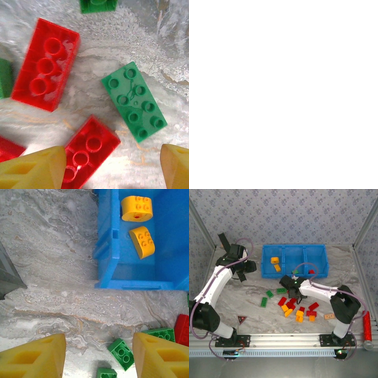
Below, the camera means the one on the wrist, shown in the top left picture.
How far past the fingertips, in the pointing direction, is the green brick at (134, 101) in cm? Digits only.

4.5

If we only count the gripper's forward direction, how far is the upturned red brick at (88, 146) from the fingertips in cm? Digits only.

2.5

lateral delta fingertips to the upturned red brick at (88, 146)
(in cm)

left 2.0

